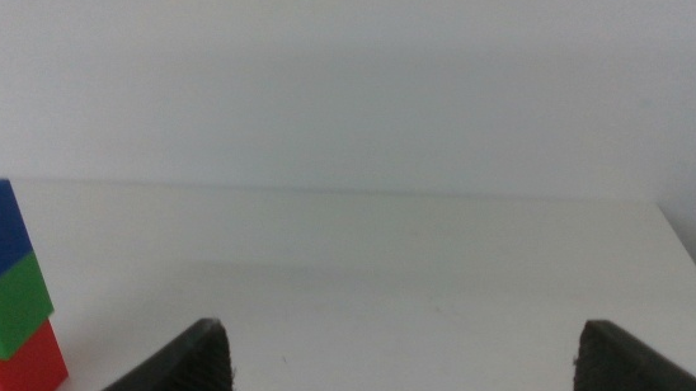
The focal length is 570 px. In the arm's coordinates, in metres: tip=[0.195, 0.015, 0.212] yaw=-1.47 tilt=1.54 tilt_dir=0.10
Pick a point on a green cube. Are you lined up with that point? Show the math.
Green cube: pixel (12, 307)
Spot straight below the gripper: below the image
Gap right in the image ≈ -0.238 m
Gap up in the image ≈ 0.209 m
Image right, in the arm's axes = (cos(yaw), sin(yaw)) = (cos(-1.47), sin(-1.47)) = (0.101, -0.995)
Image up, in the arm's axes = (-sin(yaw), cos(yaw)) = (0.995, 0.101)
Move = gap right · image right + gap up · image up = -0.238 · (0.101, -0.995) + 0.209 · (0.995, 0.101) = (0.184, 0.258) m
Goal = tip + move = (0.195, 0.015) + (0.184, 0.258) = (0.379, 0.273) m
Length of the move = √(0.184² + 0.258²) = 0.317 m
Lined up (within 0.02 m)? 0.317 ≥ 0.02, so no
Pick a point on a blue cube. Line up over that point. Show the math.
Blue cube: pixel (0, 246)
Spot straight below the gripper: below the image
Gap right in the image ≈ -0.238 m
Gap up in the image ≈ 0.216 m
Image right, in the arm's axes = (cos(yaw), sin(yaw)) = (cos(-1.47), sin(-1.47)) = (0.101, -0.995)
Image up, in the arm's axes = (-sin(yaw), cos(yaw)) = (0.995, 0.101)
Move = gap right · image right + gap up · image up = -0.238 · (0.101, -0.995) + 0.216 · (0.995, 0.101) = (0.191, 0.259) m
Goal = tip + move = (0.195, 0.015) + (0.191, 0.259) = (0.386, 0.274) m
Length of the move = √(0.191² + 0.259²) = 0.322 m
Lined up already (within 0.02 m)? 0.322 ≥ 0.02, so no
